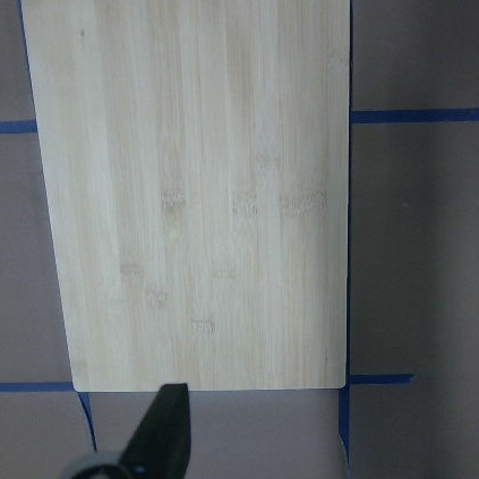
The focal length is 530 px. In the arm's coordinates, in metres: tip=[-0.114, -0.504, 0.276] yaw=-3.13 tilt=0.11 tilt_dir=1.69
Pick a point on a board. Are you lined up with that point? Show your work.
Board: pixel (194, 113)
Going straight down, the gripper lands at: (317, 206)
Offset right in the picture: about -0.093 m
Offset up in the picture: about 0.076 m
Picture right, in the arm's axes = (cos(yaw), sin(yaw)) = (cos(-3.13), sin(-3.13)) = (-1.000, -0.012)
Picture up, in the arm's axes = (-sin(yaw), cos(yaw)) = (0.012, -1.000)
Move = offset right * picture right + offset up * picture up = -0.093 * (-1.000, -0.012) + 0.076 * (0.012, -1.000) = (0.094, -0.075) m
Goal = tip + move = (-0.114, -0.504) + (0.094, -0.075) = (-0.020, -0.579) m
Length of the move = sqrt(0.094^2 + (-0.075)^2) = 0.120 m
Lined up (within 0.02 m)? 0.120 >= 0.02, so no
